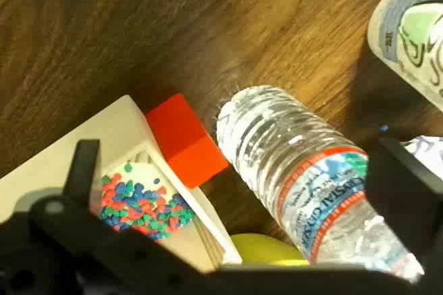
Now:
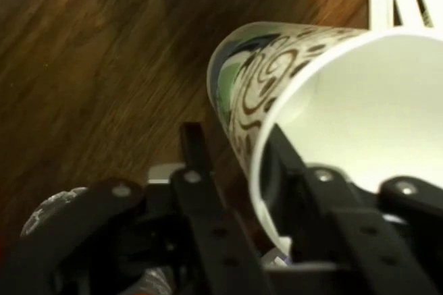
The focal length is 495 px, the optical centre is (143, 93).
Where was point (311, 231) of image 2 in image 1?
on the gripper
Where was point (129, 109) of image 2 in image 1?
[313, 32]
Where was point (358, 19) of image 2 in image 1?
out of view
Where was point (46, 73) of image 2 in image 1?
out of view
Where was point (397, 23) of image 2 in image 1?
out of view
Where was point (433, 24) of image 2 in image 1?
out of view
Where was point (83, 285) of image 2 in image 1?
on the gripper
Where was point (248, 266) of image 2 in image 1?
on the gripper
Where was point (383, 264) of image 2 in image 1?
on the gripper
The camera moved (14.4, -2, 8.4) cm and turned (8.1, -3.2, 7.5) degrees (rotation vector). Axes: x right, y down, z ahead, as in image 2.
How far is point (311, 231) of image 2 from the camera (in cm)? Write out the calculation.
Match in image 1: it moves with the camera, so can't triangulate
Depth by eye ≈ 11.6 cm
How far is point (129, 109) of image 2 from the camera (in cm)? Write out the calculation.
Match in image 1: (313, 32)
Lens distortion: small
Corrected for the turn = (313, 32) rotated by (-8.1, 3.2, -7.5) degrees = (337, 78)
Shift in x = 337 - 129 = 208 px
Pixels from centre = 337 - 143 = 194 px
Depth = (focal length · move right - pixels from centre · move ahead) / shift = (495 · 14.4 - 194 · 8.4) / 208 = (7128 - 1629.6) / 208 = 5498.4 / 208 = 26.4 cm
